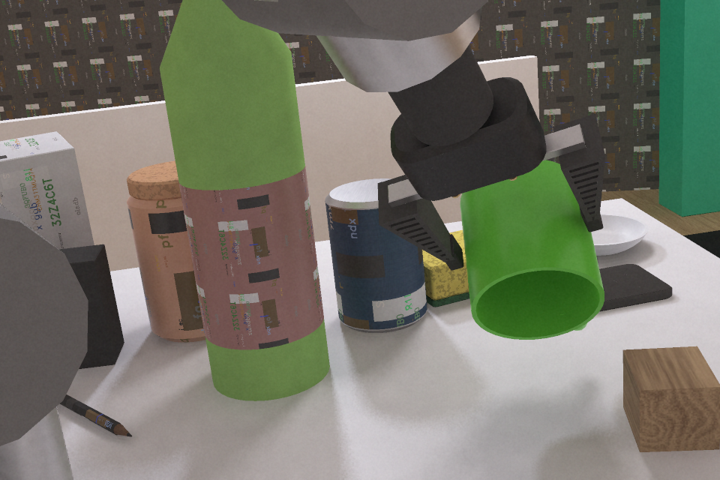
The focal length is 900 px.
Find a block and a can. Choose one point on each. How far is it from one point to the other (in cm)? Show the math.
Block: at (671, 400), depth ≈ 51.4 cm
Can: at (372, 263), depth ≈ 69.7 cm
Gap in the image plane ≈ 18.4 cm
Depth gap = 69.7 - 51.4 = 18.3 cm
Total distance = √(gap in the image plane² + depth gap²) = √(18.4² + 18.3²) = 26.0 cm
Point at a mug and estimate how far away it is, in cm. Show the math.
Location: (528, 241)
Edge pixels: (466, 266), (592, 239)
Span in pixels = √((592 - 466)² + (266 - 239)²) = 129 px
True span ≈ 7.9 cm
Distance from the camera = focal length · true span / span in pixels = 900 · 7.9 / 129 = 55.1 cm
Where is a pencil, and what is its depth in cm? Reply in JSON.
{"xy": [94, 416], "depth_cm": 62.0}
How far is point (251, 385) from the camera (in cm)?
63.0
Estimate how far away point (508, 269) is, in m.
0.53
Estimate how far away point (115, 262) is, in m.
1.24
